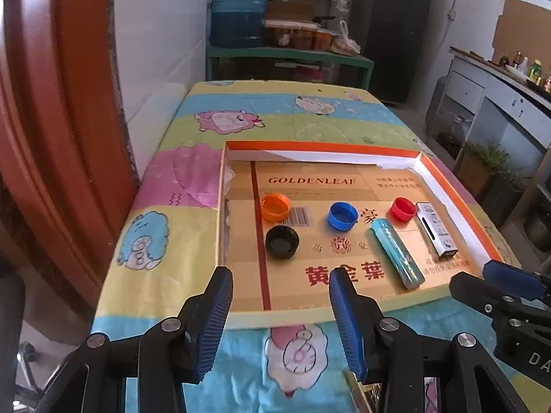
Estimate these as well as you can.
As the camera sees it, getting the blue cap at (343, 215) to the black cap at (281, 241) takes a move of 7 cm left, 2 cm down and 4 cm back.
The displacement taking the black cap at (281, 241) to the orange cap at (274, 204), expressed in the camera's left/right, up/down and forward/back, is 1 cm left, 3 cm up and 3 cm forward.
